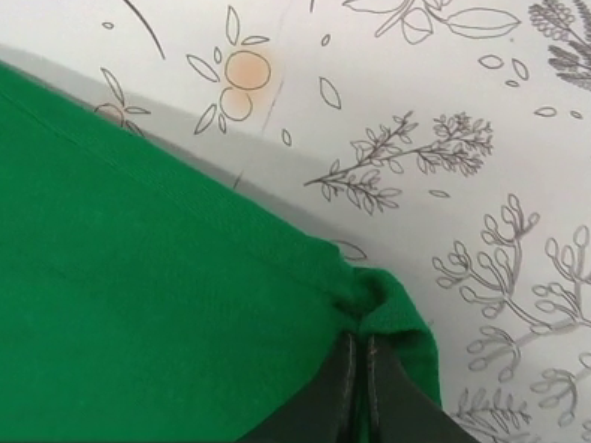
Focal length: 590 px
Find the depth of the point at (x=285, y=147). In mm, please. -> In camera coordinates, the point at (x=285, y=147) has a depth of 174 mm.
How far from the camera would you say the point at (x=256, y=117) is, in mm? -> From the lens, the point at (x=256, y=117) is about 175 mm away.
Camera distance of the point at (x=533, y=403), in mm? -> The point at (x=533, y=403) is at a depth of 169 mm.
